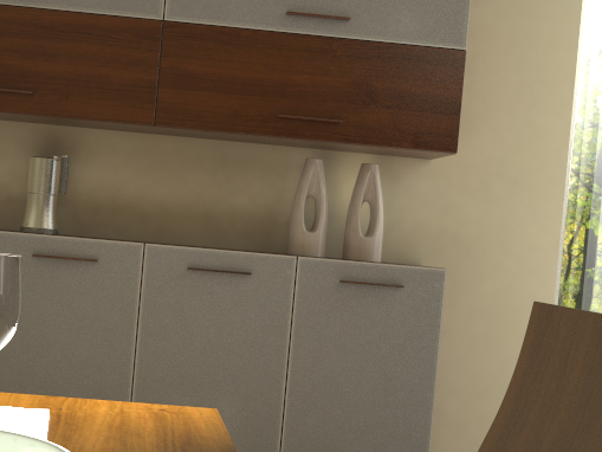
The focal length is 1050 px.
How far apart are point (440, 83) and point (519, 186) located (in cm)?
67

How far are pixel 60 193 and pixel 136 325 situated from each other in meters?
0.58

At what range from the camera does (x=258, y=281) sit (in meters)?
3.96

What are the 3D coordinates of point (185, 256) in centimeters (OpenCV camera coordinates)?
(-44, 11, 392)

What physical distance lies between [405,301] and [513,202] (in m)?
0.75

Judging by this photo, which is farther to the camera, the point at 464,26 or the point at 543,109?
the point at 543,109

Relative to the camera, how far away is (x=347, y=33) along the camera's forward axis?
4.02m

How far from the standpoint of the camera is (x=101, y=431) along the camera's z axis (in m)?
1.41

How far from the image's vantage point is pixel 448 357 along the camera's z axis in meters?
4.44

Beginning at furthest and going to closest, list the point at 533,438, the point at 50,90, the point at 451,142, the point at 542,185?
the point at 542,185 > the point at 451,142 > the point at 50,90 > the point at 533,438

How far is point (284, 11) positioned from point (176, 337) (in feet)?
4.24

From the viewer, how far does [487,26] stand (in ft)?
14.7

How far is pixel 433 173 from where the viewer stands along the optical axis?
443cm

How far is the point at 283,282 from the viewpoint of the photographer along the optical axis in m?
3.98

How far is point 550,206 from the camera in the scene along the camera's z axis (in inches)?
177

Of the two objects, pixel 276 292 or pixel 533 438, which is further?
pixel 276 292

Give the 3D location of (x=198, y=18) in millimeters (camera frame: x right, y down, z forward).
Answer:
(-386, -776, 3926)

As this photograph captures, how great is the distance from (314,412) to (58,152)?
1451 millimetres

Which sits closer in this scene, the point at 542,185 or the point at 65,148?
the point at 65,148

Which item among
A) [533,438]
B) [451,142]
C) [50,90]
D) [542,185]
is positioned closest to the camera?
[533,438]

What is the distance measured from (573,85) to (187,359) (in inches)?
78.0

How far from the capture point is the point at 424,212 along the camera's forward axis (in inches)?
174

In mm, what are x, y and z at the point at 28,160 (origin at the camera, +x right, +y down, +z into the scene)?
(-1096, -266, 4155)
